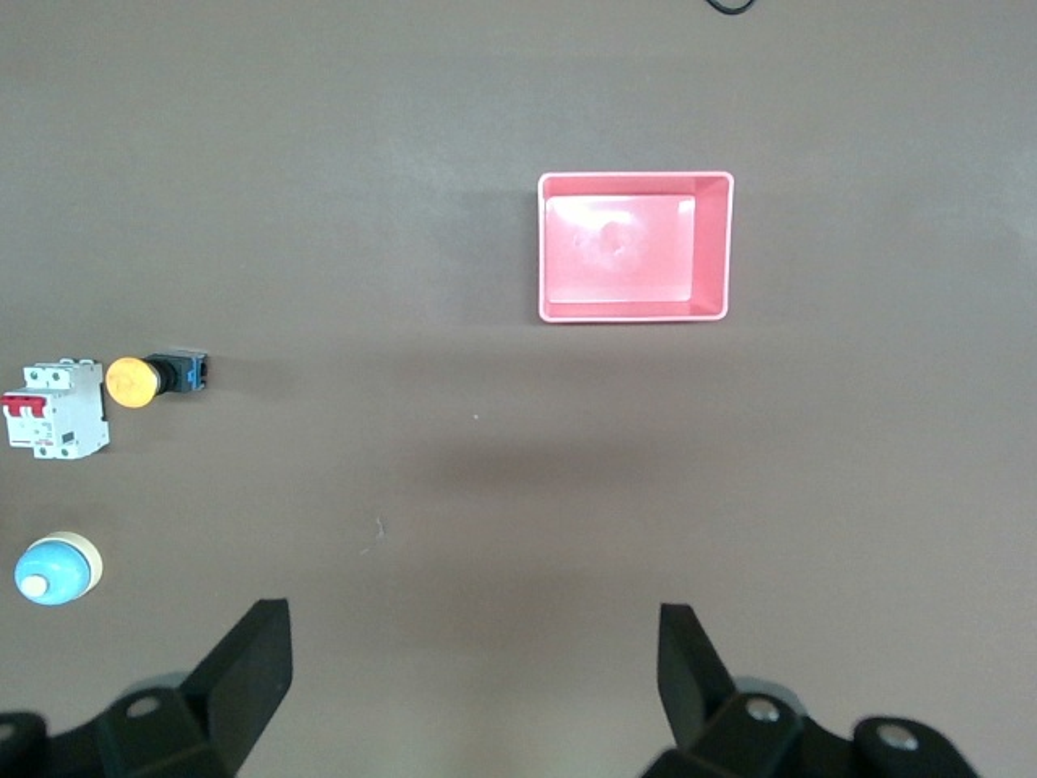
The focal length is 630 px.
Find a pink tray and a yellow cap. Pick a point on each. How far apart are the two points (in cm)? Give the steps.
Pink tray: at (635, 243), depth ≈ 53.1 cm
Yellow cap: at (132, 380), depth ≈ 46.9 cm
Offset in the image plane ≈ 40.8 cm
Depth offset = 53.1 - 46.9 = 6.2 cm
Straight-line distance = √(offset in the image plane² + depth offset²) = √(40.8² + 6.2²) = 41.3 cm
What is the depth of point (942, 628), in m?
0.613
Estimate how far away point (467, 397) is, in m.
0.557
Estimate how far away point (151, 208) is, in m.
0.519
